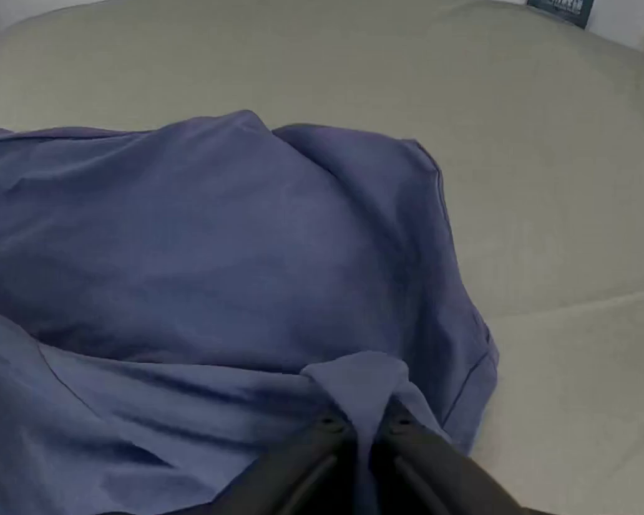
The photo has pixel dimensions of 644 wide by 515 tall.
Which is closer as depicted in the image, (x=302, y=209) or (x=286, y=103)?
(x=302, y=209)

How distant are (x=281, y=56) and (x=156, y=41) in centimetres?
22.6

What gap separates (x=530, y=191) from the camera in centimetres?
23.5

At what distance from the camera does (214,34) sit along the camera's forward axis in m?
0.416

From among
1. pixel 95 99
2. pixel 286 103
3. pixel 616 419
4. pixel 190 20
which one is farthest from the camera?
pixel 190 20

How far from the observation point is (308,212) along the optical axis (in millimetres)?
196

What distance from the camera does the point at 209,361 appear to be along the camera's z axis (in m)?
0.161

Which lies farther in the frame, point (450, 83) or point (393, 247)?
point (450, 83)

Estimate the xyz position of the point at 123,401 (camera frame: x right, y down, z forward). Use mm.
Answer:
(-98, 69, 148)

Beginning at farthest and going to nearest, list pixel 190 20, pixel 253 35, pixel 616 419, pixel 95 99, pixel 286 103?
pixel 190 20 → pixel 253 35 → pixel 95 99 → pixel 286 103 → pixel 616 419

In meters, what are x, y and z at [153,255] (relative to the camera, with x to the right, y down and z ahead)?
(-0.098, -0.001, 0.193)

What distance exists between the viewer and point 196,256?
19.0 cm

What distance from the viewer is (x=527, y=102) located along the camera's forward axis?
308 mm

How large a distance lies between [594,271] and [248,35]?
1.551ft

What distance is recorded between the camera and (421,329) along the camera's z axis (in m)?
0.164

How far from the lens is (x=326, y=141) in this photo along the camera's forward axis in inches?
8.20

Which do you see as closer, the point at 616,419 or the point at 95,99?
the point at 616,419

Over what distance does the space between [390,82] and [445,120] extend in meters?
0.077

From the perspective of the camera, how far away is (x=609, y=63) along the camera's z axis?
41.6 centimetres

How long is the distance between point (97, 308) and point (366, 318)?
6.02 inches

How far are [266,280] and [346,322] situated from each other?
4.6 cm

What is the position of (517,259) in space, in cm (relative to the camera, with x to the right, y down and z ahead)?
(12.4, 0.2, 20.3)

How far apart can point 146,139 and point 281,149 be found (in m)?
0.097
